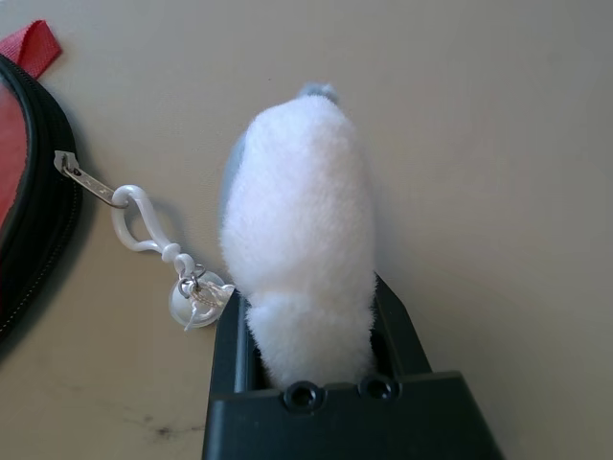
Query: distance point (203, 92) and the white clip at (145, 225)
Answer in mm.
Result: 72 mm
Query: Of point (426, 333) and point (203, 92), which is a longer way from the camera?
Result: point (203, 92)
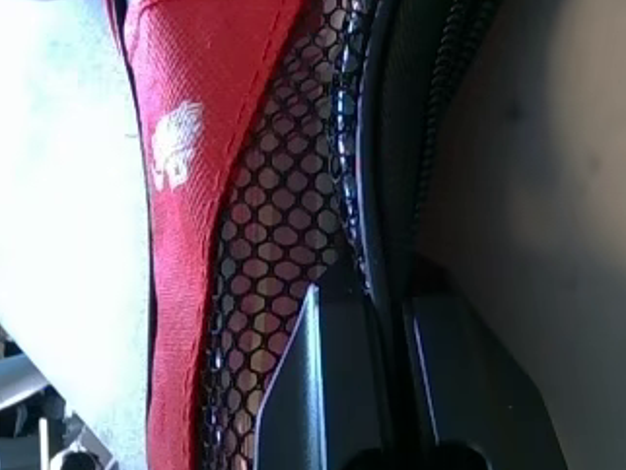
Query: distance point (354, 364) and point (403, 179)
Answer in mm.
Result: 33 mm
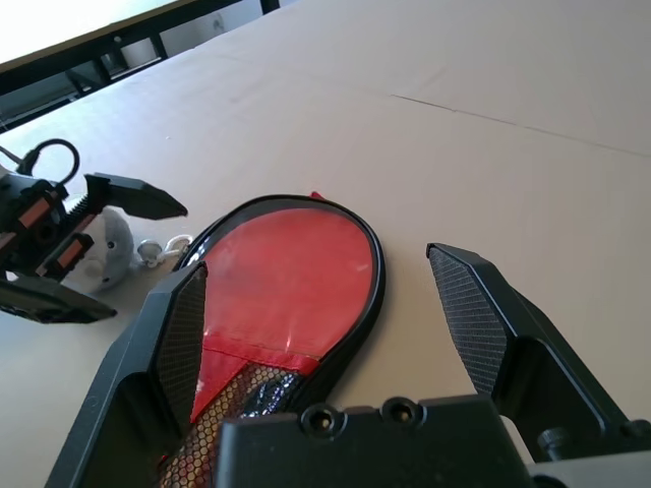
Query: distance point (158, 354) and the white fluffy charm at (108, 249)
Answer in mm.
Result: 246 mm
